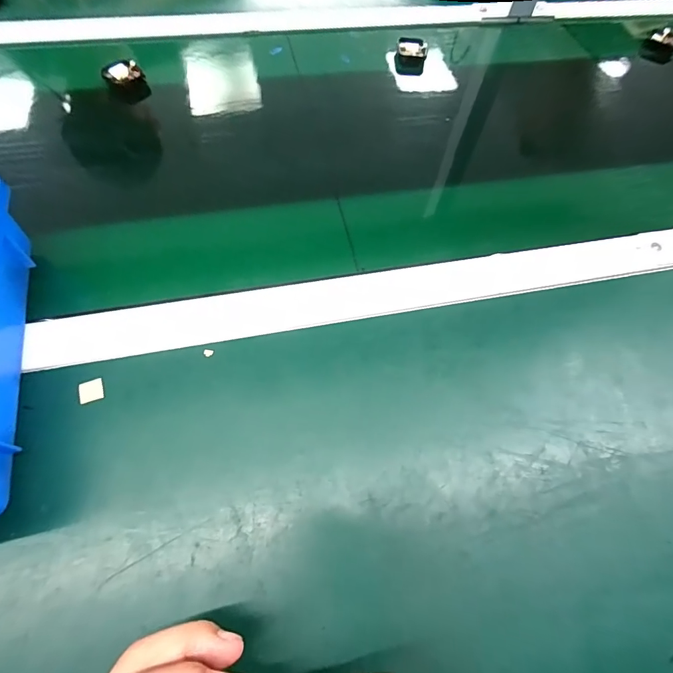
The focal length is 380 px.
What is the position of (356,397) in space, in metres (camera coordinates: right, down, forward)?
(0.015, 0.046, 0.276)

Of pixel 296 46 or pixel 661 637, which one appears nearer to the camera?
pixel 661 637

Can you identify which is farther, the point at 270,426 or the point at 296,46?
the point at 296,46

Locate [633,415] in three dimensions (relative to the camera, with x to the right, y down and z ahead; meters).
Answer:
(0.226, 0.061, 0.282)

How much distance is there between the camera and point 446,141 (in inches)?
28.97

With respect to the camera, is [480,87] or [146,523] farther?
[480,87]

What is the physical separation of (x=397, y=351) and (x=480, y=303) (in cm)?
9.0

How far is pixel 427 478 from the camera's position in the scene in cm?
25.2

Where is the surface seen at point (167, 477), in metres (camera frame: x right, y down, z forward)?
(-0.113, 0.094, 0.248)

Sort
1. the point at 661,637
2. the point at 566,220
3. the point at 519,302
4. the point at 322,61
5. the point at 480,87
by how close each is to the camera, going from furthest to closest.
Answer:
the point at 480,87 → the point at 322,61 → the point at 566,220 → the point at 519,302 → the point at 661,637

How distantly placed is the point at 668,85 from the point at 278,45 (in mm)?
1037

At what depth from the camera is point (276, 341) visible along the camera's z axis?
11.59 inches

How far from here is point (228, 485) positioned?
24.6cm

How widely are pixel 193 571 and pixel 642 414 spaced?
338 millimetres

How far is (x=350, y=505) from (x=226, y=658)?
10.3 cm

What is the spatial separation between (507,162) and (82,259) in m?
0.832

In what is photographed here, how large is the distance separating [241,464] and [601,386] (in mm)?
279

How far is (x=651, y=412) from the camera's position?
0.285 m

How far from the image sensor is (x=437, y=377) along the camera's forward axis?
0.286m

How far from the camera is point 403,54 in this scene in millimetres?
495

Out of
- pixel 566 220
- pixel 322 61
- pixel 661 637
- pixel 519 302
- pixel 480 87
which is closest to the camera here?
pixel 661 637

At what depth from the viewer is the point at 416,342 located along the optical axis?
0.303 metres

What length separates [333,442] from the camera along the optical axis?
26.0 cm
